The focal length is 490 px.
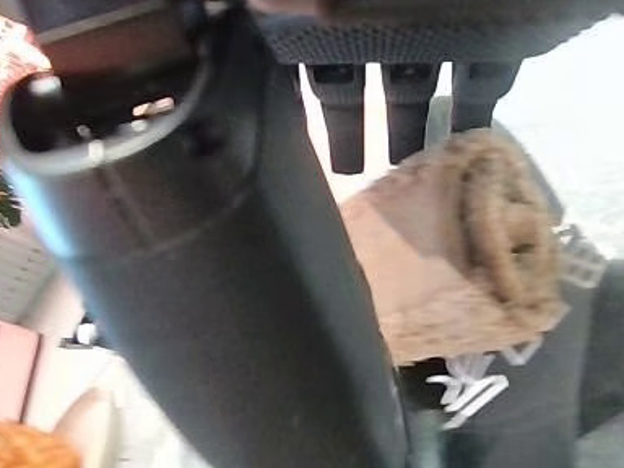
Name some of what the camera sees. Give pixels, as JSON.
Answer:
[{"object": "cloth", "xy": [472, 241]}]

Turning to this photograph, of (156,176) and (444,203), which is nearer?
(156,176)

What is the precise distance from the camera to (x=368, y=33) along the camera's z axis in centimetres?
6.0

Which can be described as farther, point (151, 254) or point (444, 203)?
point (444, 203)

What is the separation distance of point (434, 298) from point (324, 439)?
0.071m

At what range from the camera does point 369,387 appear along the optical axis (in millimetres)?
86

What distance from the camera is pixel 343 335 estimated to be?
77mm

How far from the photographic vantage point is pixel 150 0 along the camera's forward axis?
0.163ft

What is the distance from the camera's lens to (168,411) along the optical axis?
0.079 metres

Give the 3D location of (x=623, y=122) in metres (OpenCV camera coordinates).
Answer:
(0.386, -0.139, 0.572)

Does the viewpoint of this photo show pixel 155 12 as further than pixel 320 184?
No

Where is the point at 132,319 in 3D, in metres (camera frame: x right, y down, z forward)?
(-0.022, 0.010, 0.065)

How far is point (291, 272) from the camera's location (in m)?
0.066

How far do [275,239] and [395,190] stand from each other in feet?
0.268

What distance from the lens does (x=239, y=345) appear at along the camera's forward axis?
68 millimetres

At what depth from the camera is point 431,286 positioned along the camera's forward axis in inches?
5.65

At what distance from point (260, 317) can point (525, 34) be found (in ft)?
0.162

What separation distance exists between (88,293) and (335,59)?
0.147 ft
